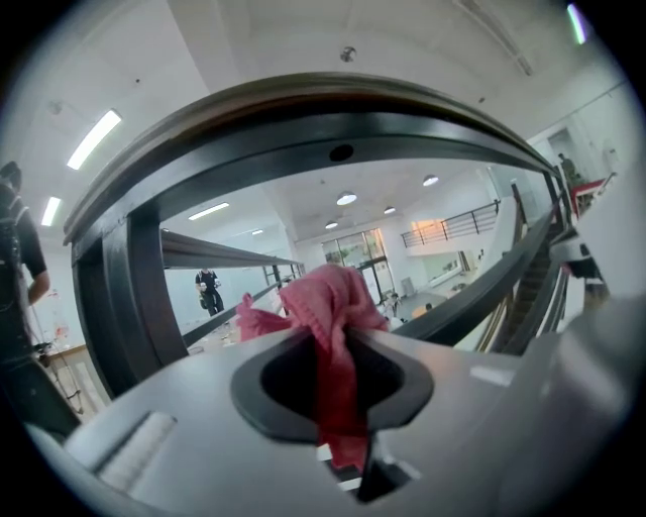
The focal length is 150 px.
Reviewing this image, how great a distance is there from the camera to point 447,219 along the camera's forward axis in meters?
4.710

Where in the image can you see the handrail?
[333, 111]

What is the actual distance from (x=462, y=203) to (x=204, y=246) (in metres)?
6.460

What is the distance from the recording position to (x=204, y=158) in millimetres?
73

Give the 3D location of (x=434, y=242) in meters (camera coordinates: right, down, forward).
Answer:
(4.578, -0.354, 5.527)

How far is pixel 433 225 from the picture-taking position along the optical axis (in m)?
5.415

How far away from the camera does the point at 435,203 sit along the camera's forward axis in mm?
5112

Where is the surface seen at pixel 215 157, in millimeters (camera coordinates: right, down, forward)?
(-70, -61, 76)

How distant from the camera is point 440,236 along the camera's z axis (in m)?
5.183

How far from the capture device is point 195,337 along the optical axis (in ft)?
0.910

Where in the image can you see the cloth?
[325,309]

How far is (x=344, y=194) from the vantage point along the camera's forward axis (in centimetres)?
340.8

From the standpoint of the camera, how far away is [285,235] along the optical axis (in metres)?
4.216
